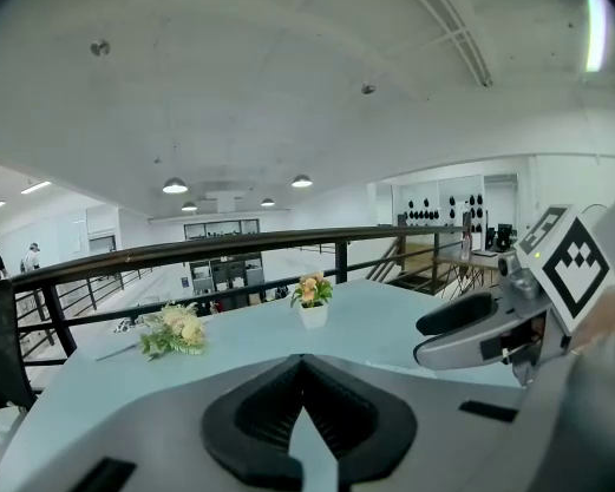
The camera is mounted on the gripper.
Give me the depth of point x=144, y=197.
Around 4.06 m.
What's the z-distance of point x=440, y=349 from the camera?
Around 0.11 m.
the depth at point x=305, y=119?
Around 3.36 m.
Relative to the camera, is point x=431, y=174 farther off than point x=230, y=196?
No.
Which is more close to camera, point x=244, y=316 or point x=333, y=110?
Point x=244, y=316.
